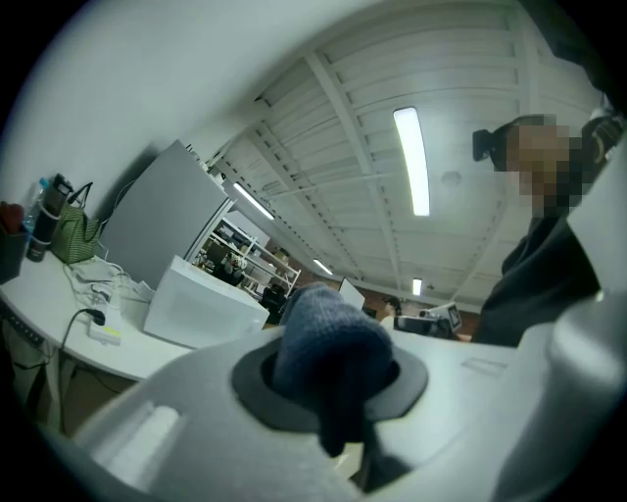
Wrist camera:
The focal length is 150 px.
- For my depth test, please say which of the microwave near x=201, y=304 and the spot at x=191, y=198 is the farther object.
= spot at x=191, y=198
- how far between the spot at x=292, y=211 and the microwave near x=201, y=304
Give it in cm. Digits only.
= 343.3
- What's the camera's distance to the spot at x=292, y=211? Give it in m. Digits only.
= 3.634
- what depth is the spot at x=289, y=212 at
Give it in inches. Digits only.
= 146.8
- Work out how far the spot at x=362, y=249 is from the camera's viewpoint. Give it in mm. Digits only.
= 3864
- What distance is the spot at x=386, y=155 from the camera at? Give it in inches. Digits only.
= 58.4
